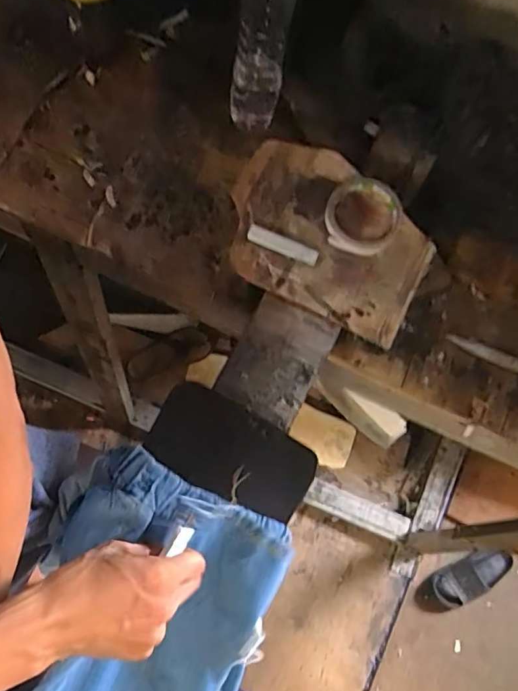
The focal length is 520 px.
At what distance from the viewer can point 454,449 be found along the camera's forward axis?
1397 mm

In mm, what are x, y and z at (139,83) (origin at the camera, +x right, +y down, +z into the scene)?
(-167, -326, 784)

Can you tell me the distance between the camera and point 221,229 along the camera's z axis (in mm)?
712

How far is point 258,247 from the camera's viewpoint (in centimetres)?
62.5

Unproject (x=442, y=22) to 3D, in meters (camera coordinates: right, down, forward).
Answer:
(0.202, -0.344, 0.723)

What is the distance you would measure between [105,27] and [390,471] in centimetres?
115.2

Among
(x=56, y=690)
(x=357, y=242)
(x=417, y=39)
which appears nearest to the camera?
(x=56, y=690)

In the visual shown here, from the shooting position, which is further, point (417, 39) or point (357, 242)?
point (417, 39)

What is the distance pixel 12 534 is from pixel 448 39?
73.0 cm

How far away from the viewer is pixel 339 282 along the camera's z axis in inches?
24.71

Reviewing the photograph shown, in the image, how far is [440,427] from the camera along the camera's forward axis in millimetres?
694

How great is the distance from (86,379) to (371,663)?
1.063m

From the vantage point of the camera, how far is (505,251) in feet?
2.465

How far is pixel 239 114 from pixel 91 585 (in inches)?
24.71

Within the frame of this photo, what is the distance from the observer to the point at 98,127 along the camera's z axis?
742 mm

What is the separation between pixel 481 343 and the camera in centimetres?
70.5

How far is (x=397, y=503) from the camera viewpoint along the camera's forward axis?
4.574 feet

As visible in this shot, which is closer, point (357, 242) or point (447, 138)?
point (357, 242)

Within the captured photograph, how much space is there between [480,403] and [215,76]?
0.583 meters

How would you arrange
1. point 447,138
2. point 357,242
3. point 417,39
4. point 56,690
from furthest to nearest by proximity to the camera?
1. point 447,138
2. point 417,39
3. point 357,242
4. point 56,690

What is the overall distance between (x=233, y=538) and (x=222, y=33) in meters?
0.702

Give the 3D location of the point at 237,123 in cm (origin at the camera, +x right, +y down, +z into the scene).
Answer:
(-3.6, -27.1, 77.8)
